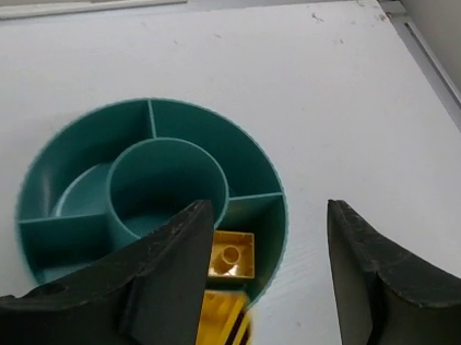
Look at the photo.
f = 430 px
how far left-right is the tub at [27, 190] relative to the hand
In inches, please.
left: 5.1 inches
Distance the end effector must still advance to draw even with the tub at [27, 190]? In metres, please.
0.048 metres
